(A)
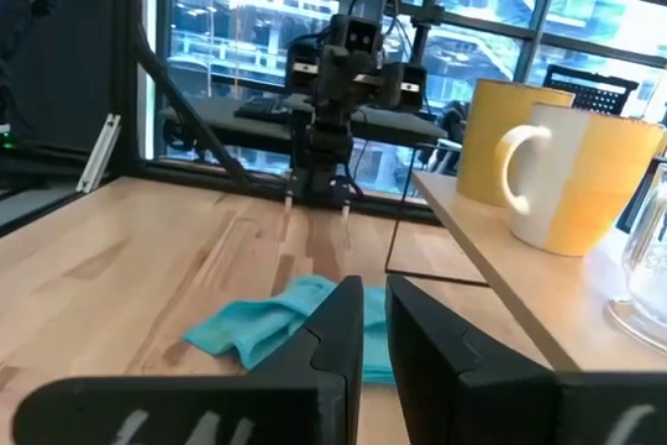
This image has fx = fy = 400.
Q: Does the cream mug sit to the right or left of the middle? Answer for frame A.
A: right
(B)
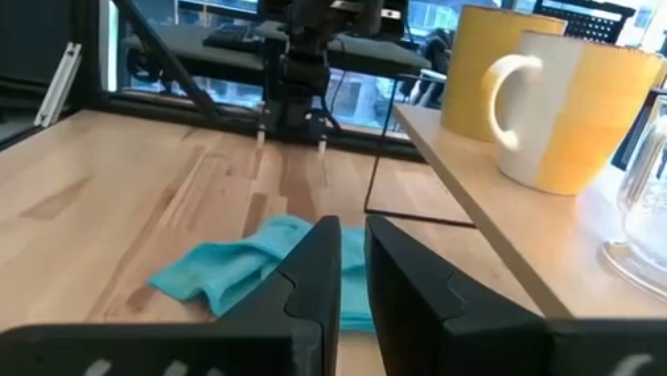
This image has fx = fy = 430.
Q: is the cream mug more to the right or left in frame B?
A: right
